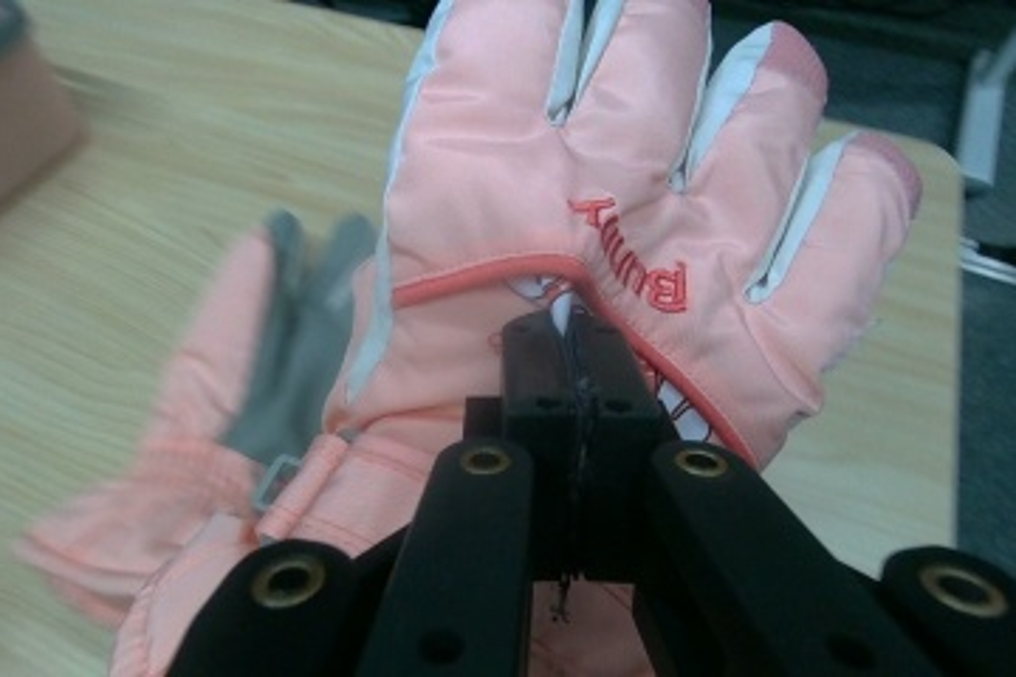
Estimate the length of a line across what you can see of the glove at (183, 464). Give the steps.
Real span ~ 20.8 cm
Opposite edges: (79, 608), (361, 221)
Span in the image = sqrt((361 - 79)**2 + (608 - 221)**2) = 479 px
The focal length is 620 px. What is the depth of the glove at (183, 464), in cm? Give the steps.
Distance = focal length * real span / span in the image = 620 * 20.8 / 479 = 26.9 cm
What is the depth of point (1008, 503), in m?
0.864
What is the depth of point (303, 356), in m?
0.268
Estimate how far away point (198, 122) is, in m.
0.429
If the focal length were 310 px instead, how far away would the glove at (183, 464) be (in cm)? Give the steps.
Distance = focal length * real span / span in the image = 310 * 20.8 / 479 = 13.5 cm
